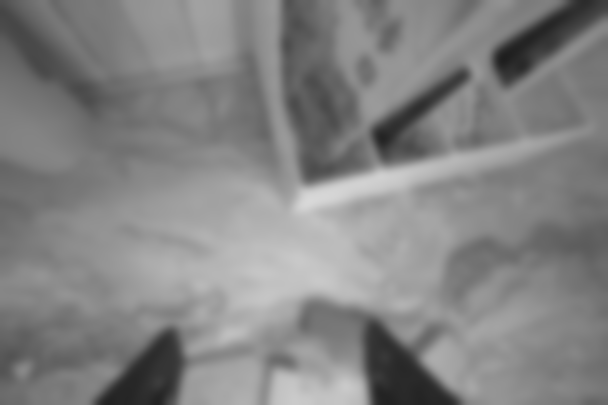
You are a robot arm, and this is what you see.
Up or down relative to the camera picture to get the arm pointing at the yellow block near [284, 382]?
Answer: down
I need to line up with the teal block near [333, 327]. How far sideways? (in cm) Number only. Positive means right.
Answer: 7
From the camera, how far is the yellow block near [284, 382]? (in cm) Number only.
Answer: 25
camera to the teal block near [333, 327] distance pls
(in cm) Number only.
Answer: 26
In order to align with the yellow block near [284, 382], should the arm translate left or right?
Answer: right
